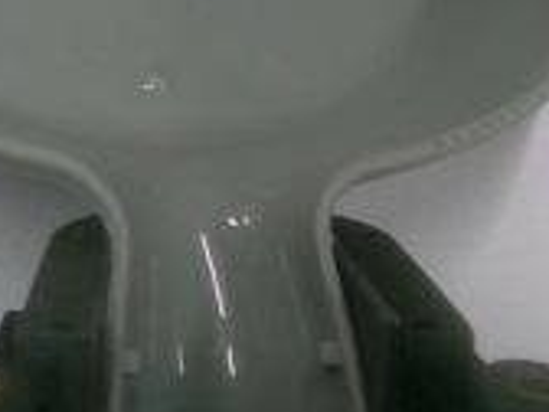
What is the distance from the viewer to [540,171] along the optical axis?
16.3cm

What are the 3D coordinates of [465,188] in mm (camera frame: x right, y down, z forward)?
(38, -4, 155)

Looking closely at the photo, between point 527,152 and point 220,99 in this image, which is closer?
point 220,99

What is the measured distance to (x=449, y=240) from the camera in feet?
0.487

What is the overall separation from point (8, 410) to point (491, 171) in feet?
0.400

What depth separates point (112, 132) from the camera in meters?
0.109

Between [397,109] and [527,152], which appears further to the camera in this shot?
[527,152]

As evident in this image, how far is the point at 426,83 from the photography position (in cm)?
12.3

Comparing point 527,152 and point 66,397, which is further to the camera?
point 527,152

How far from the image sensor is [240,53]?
128 millimetres

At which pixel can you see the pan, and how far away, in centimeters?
[174, 17], 12.7 centimeters

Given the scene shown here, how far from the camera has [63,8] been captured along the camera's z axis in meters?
0.119

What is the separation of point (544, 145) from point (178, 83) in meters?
0.087

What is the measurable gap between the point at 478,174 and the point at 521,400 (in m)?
0.094

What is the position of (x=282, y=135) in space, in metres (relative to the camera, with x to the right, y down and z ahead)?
(0.001, -0.011, 0.117)

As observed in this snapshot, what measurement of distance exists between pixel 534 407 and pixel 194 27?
0.281ft

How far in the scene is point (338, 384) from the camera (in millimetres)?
78

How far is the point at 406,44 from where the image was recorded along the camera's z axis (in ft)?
0.456
